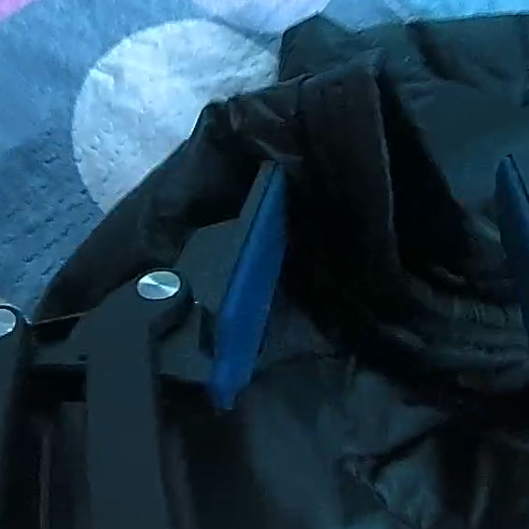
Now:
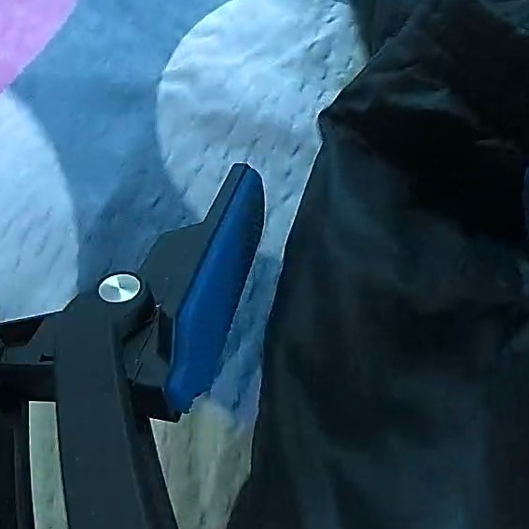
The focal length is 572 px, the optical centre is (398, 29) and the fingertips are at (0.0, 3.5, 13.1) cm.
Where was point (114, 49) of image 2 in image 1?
[67, 32]
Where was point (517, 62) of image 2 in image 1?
[387, 139]
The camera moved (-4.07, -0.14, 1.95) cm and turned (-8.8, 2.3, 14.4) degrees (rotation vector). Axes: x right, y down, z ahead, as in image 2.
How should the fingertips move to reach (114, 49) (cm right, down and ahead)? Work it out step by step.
Same point in image 1: (67, 32)
Lens distortion: too large to triangulate
Estimated depth ≈ 15.5 cm
Right of the camera ≈ -8.4 cm
Down from the camera ≈ 0.6 cm
Offset = (right, down, depth) - fingertips = (-8.4, 0.6, 15.5) - (0.0, 3.5, 13.1) = (-8.4, -2.9, 2.4) cm
Between the fingers? no
